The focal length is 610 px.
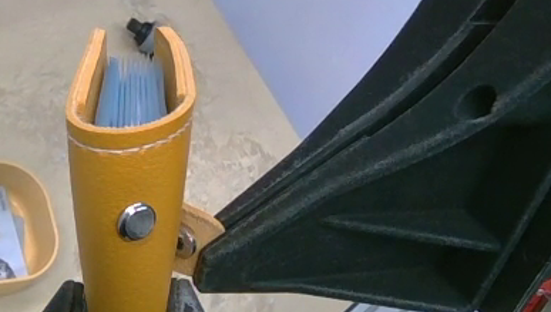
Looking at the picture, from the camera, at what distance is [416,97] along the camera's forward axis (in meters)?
0.165

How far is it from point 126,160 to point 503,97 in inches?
3.68

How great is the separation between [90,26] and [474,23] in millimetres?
579

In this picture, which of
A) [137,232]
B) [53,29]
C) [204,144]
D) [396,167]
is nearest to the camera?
[137,232]

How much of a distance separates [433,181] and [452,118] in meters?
0.022

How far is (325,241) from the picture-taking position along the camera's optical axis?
167 millimetres

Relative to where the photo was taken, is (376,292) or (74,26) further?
(74,26)

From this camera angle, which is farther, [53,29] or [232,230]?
[53,29]

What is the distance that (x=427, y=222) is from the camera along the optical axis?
0.171 meters

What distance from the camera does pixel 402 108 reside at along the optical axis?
6.48 inches

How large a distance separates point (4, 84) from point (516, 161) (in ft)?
1.659

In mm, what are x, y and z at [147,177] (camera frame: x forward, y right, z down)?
(93, -20, 3)

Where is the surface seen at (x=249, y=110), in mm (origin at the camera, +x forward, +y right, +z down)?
(793, -36, -57)

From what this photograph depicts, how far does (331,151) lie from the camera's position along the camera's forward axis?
0.163 meters

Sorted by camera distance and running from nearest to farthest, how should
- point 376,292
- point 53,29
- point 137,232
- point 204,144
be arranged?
point 137,232, point 376,292, point 53,29, point 204,144

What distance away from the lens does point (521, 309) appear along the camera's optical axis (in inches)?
6.88

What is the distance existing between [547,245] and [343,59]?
65.1 centimetres

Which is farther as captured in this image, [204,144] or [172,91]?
[204,144]

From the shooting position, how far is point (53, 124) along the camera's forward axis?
57.1cm

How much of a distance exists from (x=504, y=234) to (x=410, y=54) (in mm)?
53

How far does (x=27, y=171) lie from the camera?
481 mm

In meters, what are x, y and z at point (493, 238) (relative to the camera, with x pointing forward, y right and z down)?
(0.172, 0.056, 0.022)

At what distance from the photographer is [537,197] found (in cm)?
16.4
